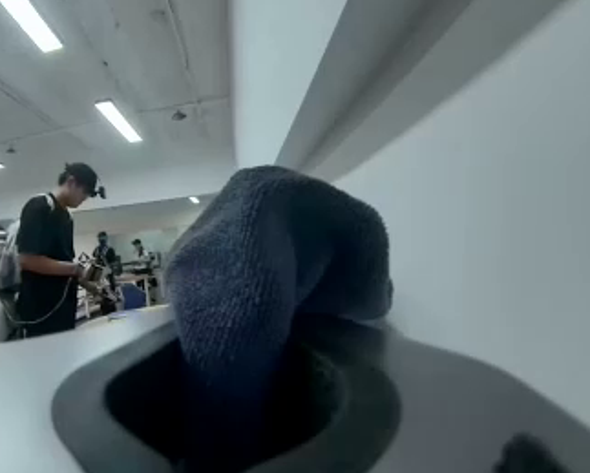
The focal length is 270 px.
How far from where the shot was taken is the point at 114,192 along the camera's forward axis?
408.5 cm

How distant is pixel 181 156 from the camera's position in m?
4.522

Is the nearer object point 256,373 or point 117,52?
point 256,373

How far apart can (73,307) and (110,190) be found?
11.462ft

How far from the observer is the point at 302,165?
122.4 cm

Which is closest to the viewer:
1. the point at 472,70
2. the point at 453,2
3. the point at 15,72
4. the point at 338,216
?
the point at 338,216

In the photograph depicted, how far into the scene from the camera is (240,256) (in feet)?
0.241

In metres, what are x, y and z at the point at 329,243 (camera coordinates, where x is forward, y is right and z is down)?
(0.099, 0.012, 0.003)

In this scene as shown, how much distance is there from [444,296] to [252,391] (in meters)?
0.619

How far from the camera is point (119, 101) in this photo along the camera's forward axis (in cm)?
280.7

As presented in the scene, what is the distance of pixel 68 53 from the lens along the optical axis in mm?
1742

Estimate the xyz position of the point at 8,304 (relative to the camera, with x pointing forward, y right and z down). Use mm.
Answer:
(1101, -1586, 511)

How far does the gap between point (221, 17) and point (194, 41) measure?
15.59 inches

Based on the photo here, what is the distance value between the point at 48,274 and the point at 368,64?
177.2 cm

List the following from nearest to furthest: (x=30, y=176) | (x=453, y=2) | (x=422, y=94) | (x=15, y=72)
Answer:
(x=453, y=2) → (x=422, y=94) → (x=15, y=72) → (x=30, y=176)

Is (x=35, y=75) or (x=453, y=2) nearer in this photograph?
(x=453, y=2)

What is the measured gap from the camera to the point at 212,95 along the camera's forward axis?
3.097 meters

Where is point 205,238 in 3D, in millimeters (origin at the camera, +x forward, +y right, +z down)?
(76, -25, 1)

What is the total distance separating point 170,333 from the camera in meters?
0.077

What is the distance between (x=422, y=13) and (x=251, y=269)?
47.1 cm

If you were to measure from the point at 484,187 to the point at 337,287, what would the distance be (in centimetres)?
45.4

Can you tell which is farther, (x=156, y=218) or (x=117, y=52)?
(x=156, y=218)

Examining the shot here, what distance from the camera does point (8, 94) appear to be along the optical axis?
1834 mm
